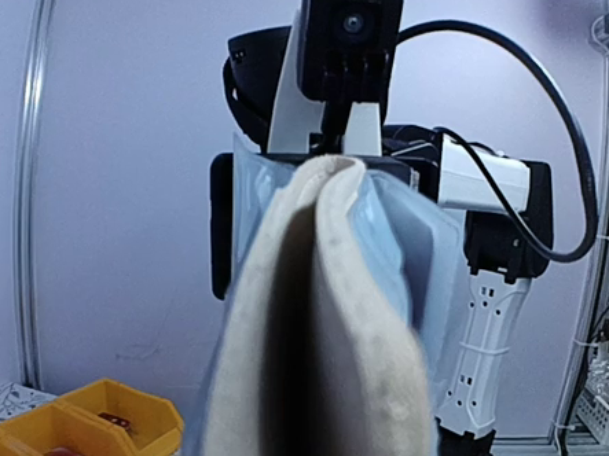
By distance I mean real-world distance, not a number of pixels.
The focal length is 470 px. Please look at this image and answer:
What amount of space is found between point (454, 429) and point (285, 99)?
0.448 m

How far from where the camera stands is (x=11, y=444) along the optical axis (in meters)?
0.462

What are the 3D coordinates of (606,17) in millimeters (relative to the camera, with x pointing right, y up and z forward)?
(484, 341, 592)

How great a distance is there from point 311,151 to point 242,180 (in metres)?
0.040

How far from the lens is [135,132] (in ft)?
2.485

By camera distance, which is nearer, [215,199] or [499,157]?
[215,199]

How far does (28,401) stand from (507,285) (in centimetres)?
80.0

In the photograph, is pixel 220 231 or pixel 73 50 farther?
pixel 73 50

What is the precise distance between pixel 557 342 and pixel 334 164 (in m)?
0.777

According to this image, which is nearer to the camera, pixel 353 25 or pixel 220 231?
pixel 353 25

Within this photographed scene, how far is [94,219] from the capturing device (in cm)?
78.1

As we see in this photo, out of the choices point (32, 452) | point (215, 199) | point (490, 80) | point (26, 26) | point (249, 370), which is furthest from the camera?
point (26, 26)

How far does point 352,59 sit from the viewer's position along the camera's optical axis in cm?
16.7

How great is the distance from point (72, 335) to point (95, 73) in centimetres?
49.4

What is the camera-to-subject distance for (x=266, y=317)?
68 millimetres

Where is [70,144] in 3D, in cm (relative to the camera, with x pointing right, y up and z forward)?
(-42.6, 15.3, 77.4)

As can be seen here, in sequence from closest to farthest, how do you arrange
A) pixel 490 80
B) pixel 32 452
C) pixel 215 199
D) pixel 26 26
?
pixel 215 199
pixel 32 452
pixel 490 80
pixel 26 26

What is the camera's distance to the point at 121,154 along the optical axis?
2.506 feet

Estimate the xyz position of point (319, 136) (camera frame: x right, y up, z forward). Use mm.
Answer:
(7, 39, 199)

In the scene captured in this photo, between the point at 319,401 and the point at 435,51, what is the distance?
28.50 inches

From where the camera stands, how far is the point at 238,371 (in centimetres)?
6.3

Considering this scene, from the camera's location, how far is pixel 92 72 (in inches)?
29.82

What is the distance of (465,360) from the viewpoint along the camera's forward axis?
0.487 meters
